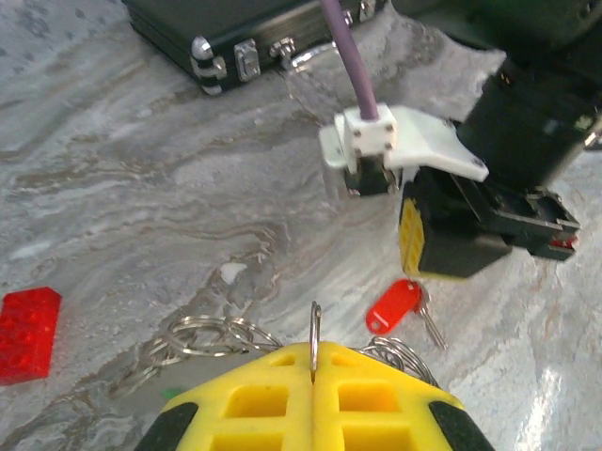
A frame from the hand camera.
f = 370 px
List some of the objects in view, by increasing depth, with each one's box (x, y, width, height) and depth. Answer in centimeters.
red toy brick: [0, 288, 62, 97], 26.0 cm
red key tag: [366, 279, 55, 55], 27.8 cm
silver key: [416, 284, 32, 66], 28.3 cm
black briefcase: [122, 0, 265, 95], 38.3 cm

